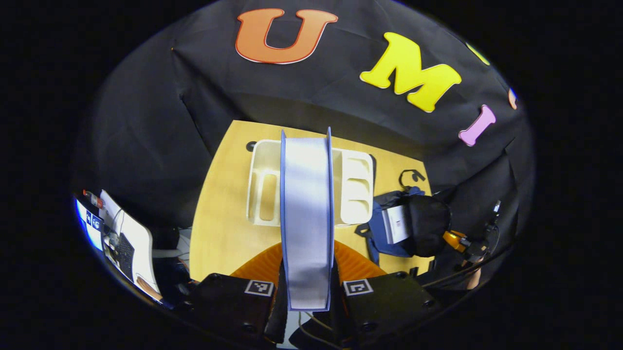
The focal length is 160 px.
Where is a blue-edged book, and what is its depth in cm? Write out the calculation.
Location: (306, 214)
Endpoints: (280, 220), (334, 219)
Size in the image = √((334 - 280)² + (220 - 219)²) = 54 px
Real size ≈ 3.7 cm
Depth = focal length · real size / size in the image = 160 · 3.7 / 54 = 11.0 cm
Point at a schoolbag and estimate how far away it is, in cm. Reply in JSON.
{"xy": [389, 228], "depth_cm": 52.8}
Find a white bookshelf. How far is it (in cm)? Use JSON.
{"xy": [265, 189], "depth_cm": 51.2}
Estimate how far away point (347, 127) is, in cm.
63.6
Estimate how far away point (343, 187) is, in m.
0.417
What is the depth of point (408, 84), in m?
0.373
